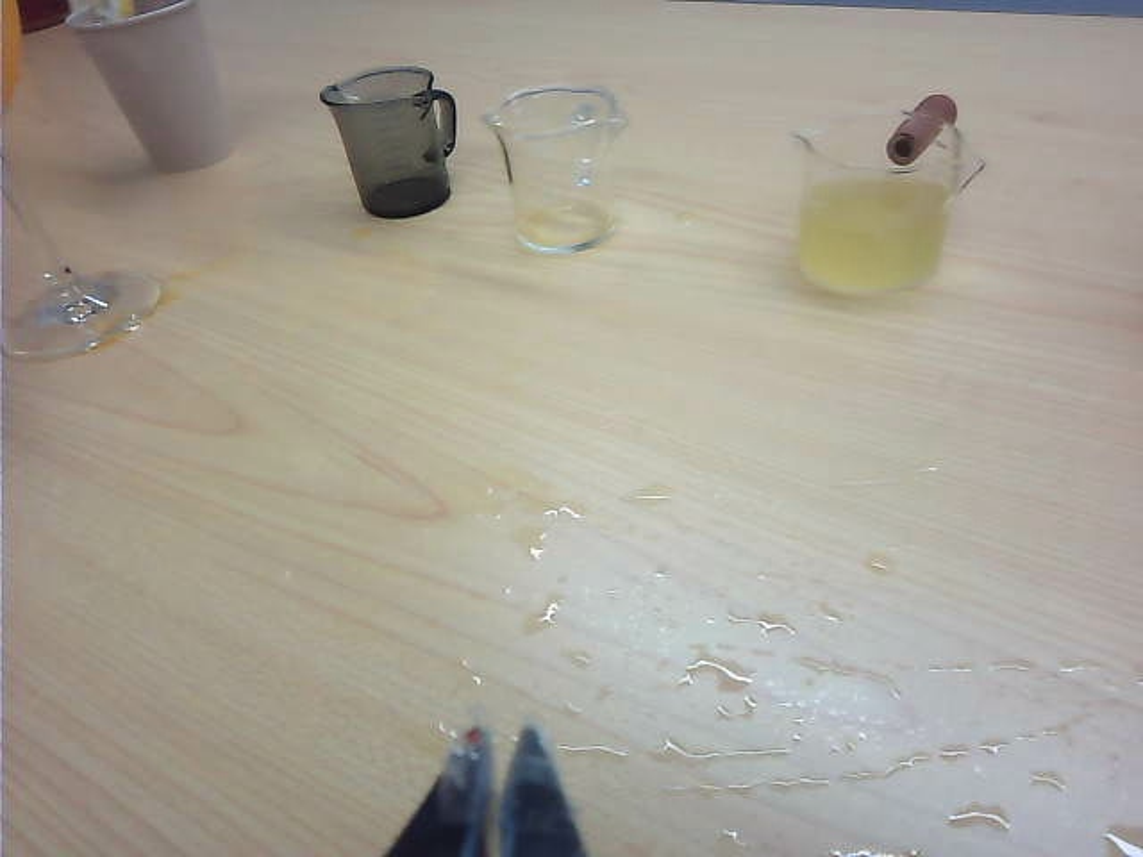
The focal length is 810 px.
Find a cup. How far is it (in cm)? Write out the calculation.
Pixel: (390, 115)
Edge pixels: (376, 71), (430, 209)
Apparent span = √((430 - 376)² + (209 - 71)²) = 148 px
Real span ≈ 8.0 cm
Distance = focal length · real span / apparent span = 810 · 8.0 / 148 = 43.8 cm
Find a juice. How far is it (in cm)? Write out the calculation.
Pixel: (870, 240)
Edge pixels: (800, 235), (943, 235)
Apparent span = 943 - 800 = 143 px
Real span ≈ 5.8 cm
Distance = focal length · real span / apparent span = 810 · 5.8 / 143 = 32.9 cm
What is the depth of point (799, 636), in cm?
22.2
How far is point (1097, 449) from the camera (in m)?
0.264
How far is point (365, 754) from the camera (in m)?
0.209
